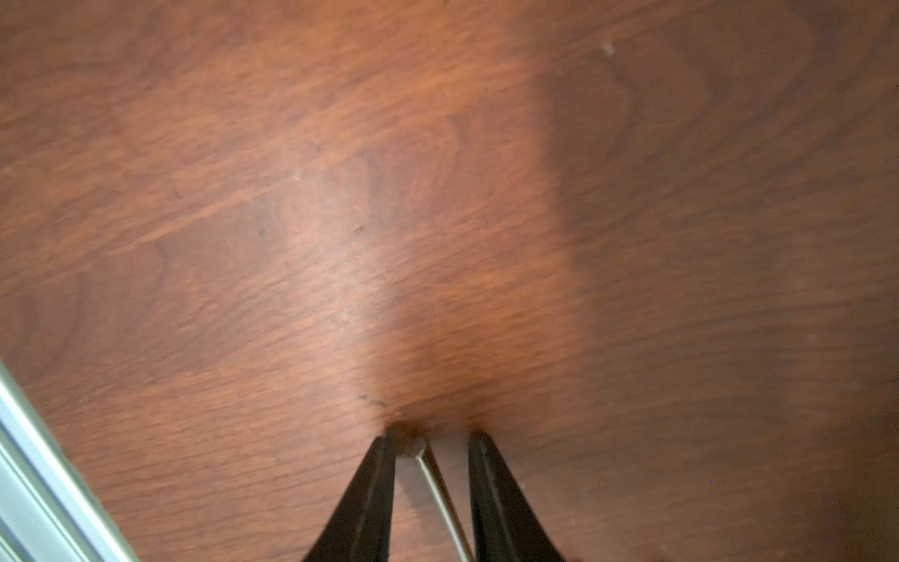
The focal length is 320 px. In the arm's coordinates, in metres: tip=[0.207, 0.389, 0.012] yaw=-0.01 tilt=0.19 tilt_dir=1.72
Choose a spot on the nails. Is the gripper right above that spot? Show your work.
Nails: pixel (433, 482)
Spot straight below the gripper: (440, 458)
Gap right in the image ≈ -0.002 m
Gap up in the image ≈ -0.005 m
Image right, in the arm's axes = (cos(yaw), sin(yaw)) = (cos(-0.01), sin(-0.01)) = (1.000, -0.010)
Image up, in the arm's axes = (-sin(yaw), cos(yaw)) = (0.010, 1.000)
Move = gap right × image right + gap up × image up = -0.002 × (1.000, -0.010) + (-0.005) × (0.010, 1.000) = (-0.002, -0.005) m
Target = tip + move = (0.207, 0.389) + (-0.002, -0.005) = (0.205, 0.384) m
Length of the move = √((-0.002)² + (-0.005)²) = 0.005 m
Lined up (within 0.02 m)? 0.005 < 0.02, so yes
